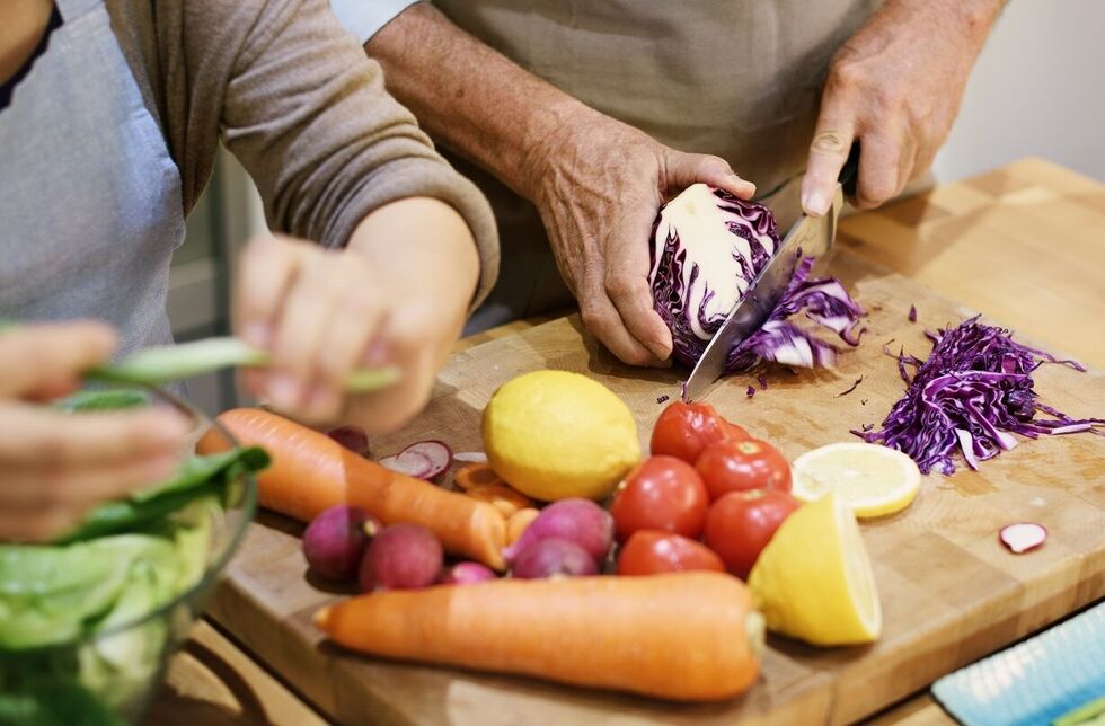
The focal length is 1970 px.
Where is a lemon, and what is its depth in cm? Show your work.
Position in the image: (559, 436)
Opposite edges: (484, 418), (639, 454)
Size in the image = √((639 − 484)² + (454 − 418)²) = 159 px
True size ≈ 7.4 cm
Distance = focal length × true size ÷ size in the image = 1970 × 7.4 ÷ 159 = 91.7 cm
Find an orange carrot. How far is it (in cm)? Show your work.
Position in the image: (572, 632)
Opposite edges: (315, 619), (761, 639)
Size in the image = √((761 − 315)² + (639 − 619)²) = 446 px
True size ≈ 18.3 cm
Distance = focal length × true size ÷ size in the image = 1970 × 18.3 ÷ 446 = 80.8 cm
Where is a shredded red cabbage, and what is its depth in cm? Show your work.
Position in the image: (971, 399)
Opposite edges: (854, 431), (1084, 370)
Size in the image = √((1084 − 854)² + (431 − 370)²) = 238 px
True size ≈ 12.6 cm
Distance = focal length × true size ÷ size in the image = 1970 × 12.6 ÷ 238 = 104.3 cm
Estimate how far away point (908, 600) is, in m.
0.88
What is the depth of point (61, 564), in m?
0.75
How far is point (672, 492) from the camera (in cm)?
87.2
